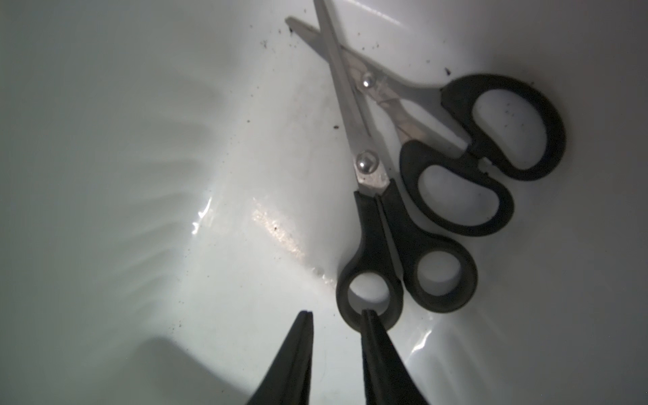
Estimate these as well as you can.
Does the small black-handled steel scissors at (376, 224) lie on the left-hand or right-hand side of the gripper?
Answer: right
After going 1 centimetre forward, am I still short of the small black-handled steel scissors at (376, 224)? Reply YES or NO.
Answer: YES
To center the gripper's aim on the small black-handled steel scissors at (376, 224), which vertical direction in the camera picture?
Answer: up
